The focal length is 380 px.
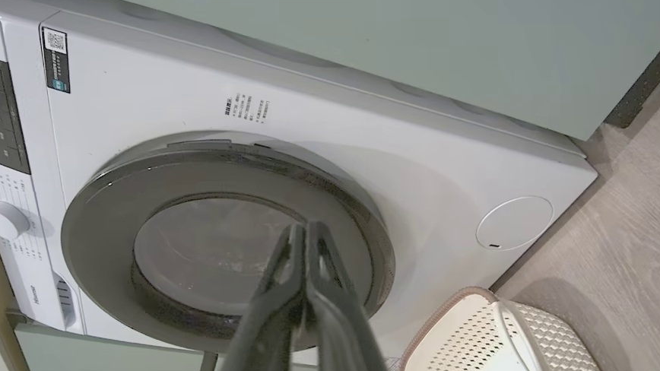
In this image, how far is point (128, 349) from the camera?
712 millimetres

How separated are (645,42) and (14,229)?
828mm

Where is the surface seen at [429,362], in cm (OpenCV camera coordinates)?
(17.1, 30.6, 66.3)

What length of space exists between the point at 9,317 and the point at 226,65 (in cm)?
69.9

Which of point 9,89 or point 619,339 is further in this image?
point 619,339

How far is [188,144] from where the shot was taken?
16.12 inches

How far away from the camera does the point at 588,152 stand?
22.46 inches

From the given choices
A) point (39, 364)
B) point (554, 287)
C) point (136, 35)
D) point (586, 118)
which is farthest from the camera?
point (39, 364)

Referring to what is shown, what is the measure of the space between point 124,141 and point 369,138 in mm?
289

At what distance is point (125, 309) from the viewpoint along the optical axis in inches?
23.30

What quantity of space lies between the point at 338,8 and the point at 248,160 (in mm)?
183

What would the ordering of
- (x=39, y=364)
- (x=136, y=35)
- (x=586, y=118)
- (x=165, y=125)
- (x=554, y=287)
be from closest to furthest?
(x=136, y=35), (x=165, y=125), (x=586, y=118), (x=554, y=287), (x=39, y=364)

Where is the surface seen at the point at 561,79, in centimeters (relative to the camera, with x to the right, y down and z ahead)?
(25.8, -11.9, 42.7)

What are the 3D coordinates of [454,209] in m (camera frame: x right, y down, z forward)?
(0.173, 0.034, 0.536)

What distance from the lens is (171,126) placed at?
406 mm

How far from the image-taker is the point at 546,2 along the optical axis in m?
0.371

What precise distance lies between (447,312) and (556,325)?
0.143 metres

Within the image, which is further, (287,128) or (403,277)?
(403,277)

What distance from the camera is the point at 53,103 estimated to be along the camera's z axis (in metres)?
0.390

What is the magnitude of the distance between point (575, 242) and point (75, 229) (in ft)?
2.307

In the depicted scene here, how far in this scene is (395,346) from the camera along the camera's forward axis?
785 mm

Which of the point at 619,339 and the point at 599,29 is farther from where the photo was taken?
the point at 619,339

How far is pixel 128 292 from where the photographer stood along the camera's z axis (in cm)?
58.3
